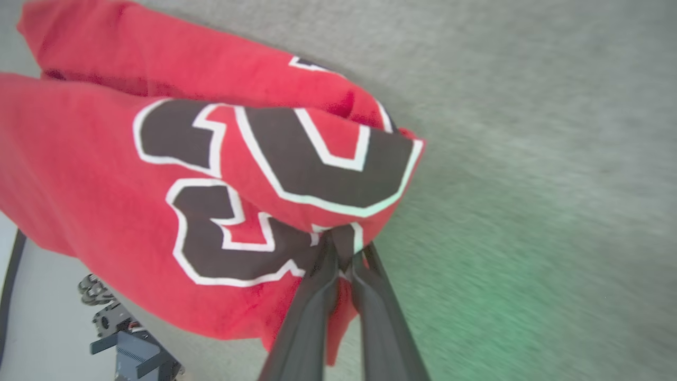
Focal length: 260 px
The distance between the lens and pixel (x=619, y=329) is 0.092 m.
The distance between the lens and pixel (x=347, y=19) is 0.116 m.
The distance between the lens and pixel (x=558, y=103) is 0.096 m.
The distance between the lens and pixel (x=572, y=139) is 0.095 m.
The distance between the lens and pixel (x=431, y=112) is 0.107 m.
